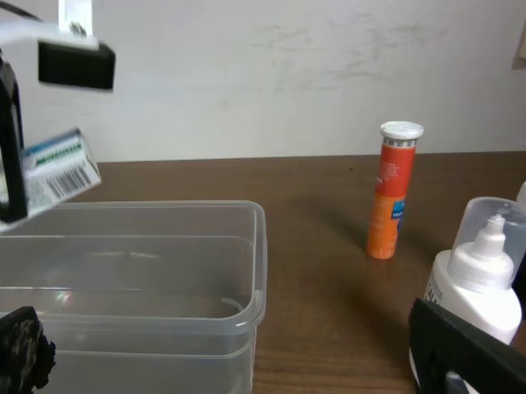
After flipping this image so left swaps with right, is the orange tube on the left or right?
left

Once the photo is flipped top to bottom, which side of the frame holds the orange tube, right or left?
right

